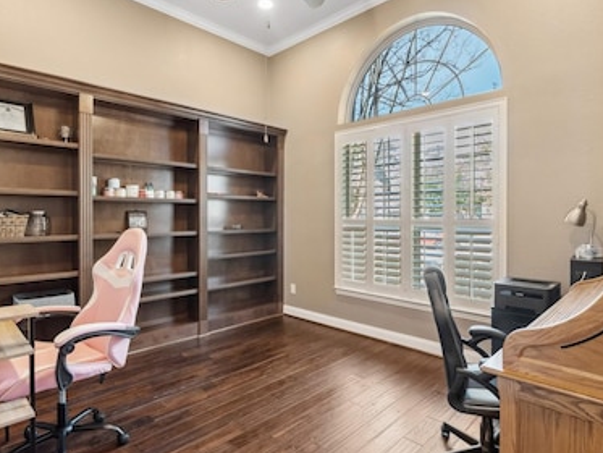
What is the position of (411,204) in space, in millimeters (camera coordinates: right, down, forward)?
(1087, -224, 3596)

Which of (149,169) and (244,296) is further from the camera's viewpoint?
(244,296)

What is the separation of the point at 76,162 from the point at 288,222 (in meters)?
2.40

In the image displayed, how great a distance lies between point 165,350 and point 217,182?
6.26 ft

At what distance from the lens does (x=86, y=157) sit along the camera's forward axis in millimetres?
3274

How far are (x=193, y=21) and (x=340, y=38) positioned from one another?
5.43ft

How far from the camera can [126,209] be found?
3.80m

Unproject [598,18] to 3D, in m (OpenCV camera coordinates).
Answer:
(2.13, -1.49, 2.50)

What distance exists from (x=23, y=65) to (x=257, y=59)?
102 inches

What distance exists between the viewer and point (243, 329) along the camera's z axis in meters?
4.36

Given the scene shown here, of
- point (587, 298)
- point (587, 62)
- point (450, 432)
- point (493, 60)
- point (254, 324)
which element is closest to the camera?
point (587, 298)

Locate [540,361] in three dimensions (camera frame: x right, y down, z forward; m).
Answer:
(0.79, 0.44, 1.21)

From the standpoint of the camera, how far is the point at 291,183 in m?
4.78

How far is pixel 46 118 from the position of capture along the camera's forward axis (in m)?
3.32

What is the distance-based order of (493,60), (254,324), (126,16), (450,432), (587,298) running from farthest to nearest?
(254,324)
(126,16)
(493,60)
(450,432)
(587,298)

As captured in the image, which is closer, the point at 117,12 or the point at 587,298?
the point at 587,298

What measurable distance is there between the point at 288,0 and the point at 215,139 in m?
1.69

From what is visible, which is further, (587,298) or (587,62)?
(587,62)

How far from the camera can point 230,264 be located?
464cm

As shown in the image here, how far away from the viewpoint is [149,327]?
383cm

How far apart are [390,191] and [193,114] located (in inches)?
86.1

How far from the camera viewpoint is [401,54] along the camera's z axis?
3.82 meters

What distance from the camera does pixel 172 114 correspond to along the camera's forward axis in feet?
12.6
